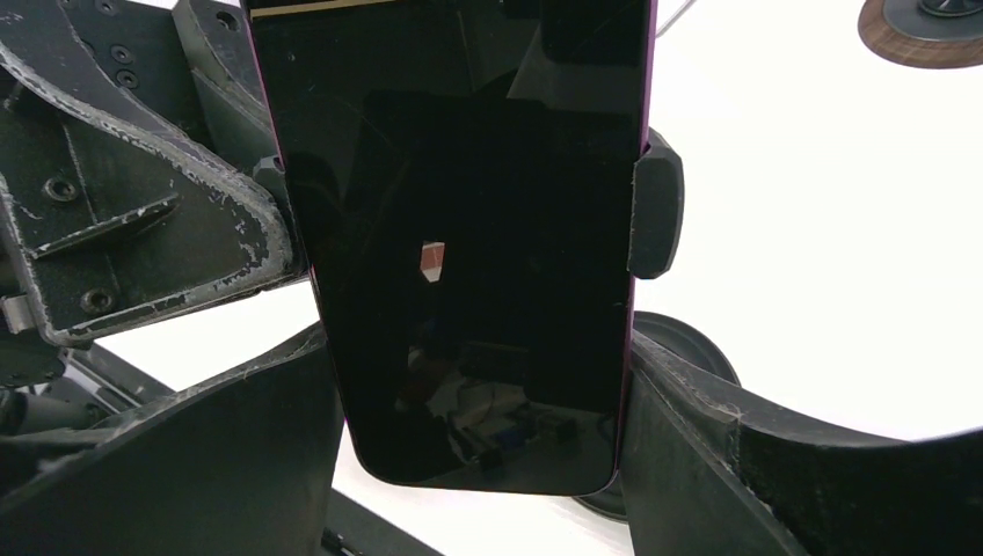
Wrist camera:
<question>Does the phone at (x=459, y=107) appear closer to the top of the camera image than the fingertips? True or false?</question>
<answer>True.</answer>
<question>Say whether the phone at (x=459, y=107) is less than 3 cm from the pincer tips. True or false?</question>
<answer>False.</answer>
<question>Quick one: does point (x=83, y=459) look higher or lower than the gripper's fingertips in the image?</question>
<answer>Lower.</answer>
